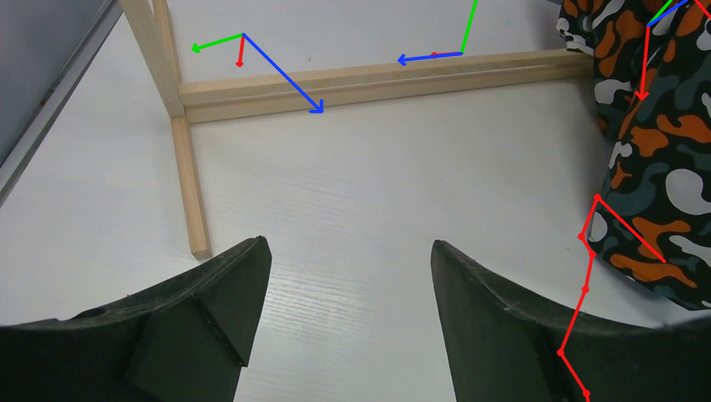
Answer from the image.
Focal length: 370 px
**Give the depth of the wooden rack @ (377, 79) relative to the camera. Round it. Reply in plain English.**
14 inches or so.

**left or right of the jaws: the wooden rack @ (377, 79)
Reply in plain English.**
Confirmed: right.

